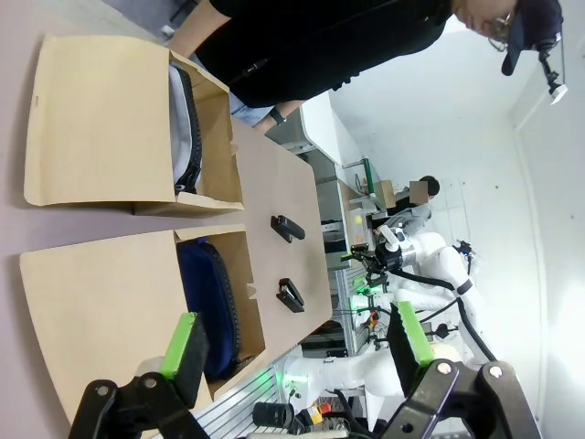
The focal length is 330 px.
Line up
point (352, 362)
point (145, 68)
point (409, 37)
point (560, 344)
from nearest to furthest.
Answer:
1. point (145, 68)
2. point (409, 37)
3. point (352, 362)
4. point (560, 344)

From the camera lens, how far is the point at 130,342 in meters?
0.332

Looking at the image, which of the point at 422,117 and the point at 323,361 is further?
the point at 422,117

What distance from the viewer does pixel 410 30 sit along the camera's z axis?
563 mm

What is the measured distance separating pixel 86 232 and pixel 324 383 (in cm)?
93.0

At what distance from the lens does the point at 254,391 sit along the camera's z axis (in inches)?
35.06

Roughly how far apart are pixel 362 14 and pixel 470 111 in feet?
9.061

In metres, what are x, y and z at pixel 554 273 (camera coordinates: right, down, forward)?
(2.374, 0.440, 2.314)

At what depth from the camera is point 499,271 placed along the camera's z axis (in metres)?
2.678

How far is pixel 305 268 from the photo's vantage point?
103.9cm

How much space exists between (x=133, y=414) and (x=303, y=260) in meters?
0.953

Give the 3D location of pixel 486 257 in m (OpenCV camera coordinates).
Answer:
(1.824, 0.310, 2.737)

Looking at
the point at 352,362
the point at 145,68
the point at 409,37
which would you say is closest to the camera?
the point at 145,68

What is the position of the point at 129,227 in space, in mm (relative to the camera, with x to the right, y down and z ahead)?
(-234, 4, 438)

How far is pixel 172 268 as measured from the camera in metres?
0.396

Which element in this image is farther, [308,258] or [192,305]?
[308,258]

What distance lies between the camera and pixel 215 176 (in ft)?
1.978

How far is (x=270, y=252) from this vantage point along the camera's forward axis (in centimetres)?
83.2

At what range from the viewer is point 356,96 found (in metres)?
2.623

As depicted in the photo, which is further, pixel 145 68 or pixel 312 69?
pixel 312 69

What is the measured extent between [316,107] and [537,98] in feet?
7.174

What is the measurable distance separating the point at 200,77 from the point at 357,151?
199.9 centimetres

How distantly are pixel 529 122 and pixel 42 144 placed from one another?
340.2cm
